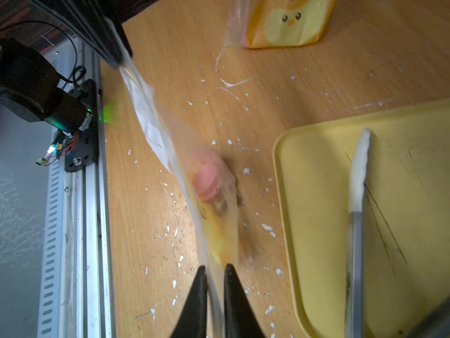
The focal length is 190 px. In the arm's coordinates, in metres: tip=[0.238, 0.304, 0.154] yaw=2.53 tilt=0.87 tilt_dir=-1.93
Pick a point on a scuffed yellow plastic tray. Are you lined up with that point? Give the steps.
Scuffed yellow plastic tray: at (420, 201)
Going straight down, the gripper lands at: (245, 258)
Error right in the picture ≈ 0.178 m
Error up in the picture ≈ 0.053 m
Picture right, in the arm's axes = (cos(yaw), sin(yaw)) = (cos(2.53), sin(2.53)) = (-0.819, 0.574)
Picture up, in the arm's axes = (-sin(yaw), cos(yaw)) = (-0.574, -0.819)
Move = error right × picture right + error up × picture up = 0.178 × (-0.819, 0.574) + 0.053 × (-0.574, -0.819) = (-0.176, 0.059) m
Goal = tip + move = (0.238, 0.304) + (-0.176, 0.059) = (0.062, 0.363) m
Distance to move = √((-0.176)² + 0.059²) = 0.186 m
Lined up (within 0.02 m)? 0.186 ≥ 0.02, so no
